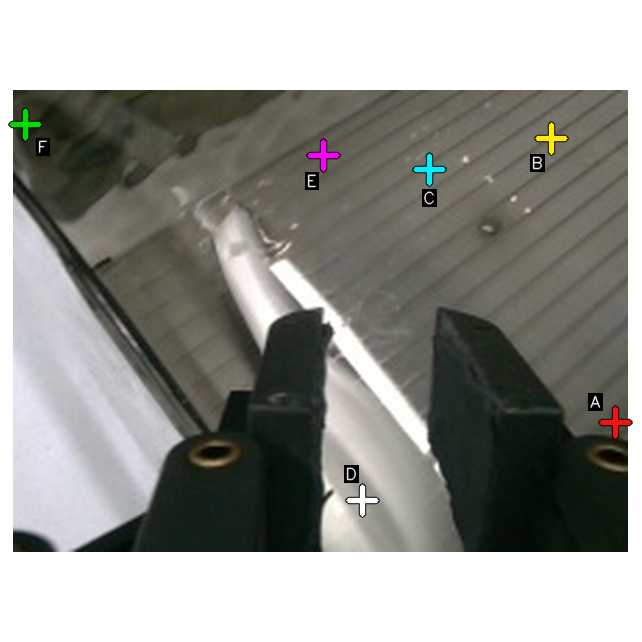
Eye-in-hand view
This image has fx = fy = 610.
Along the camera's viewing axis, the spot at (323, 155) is 23.7 centimeters out.
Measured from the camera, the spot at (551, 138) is 24.2 centimeters away.
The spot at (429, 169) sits 23.3 centimeters from the camera.
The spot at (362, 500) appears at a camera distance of 17.1 centimeters.
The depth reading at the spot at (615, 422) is 18.6 centimeters.
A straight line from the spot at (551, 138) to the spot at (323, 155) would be 9.2 centimeters long.
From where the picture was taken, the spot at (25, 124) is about 15.4 centimeters away.
